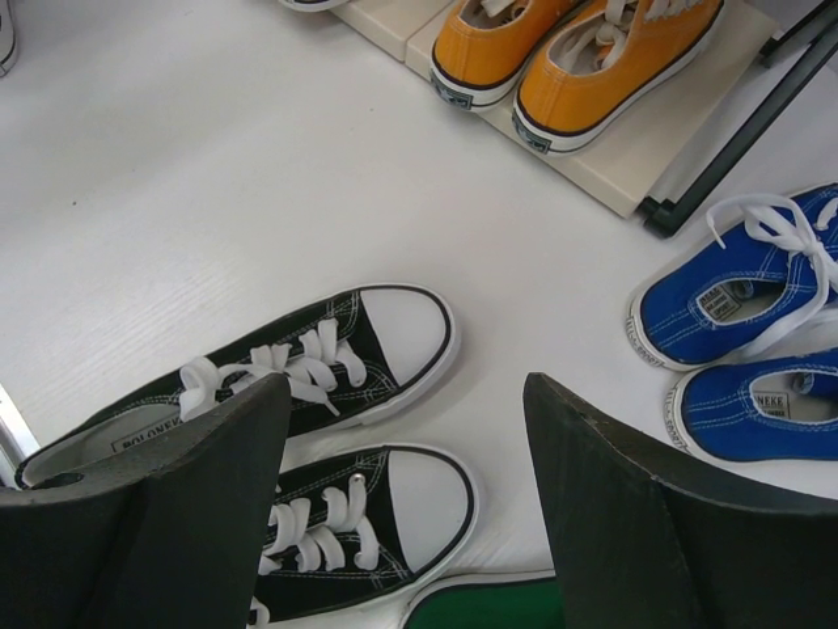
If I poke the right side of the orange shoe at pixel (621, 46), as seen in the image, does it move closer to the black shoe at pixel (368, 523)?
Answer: yes
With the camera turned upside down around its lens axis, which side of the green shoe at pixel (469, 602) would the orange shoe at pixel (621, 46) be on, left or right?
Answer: left
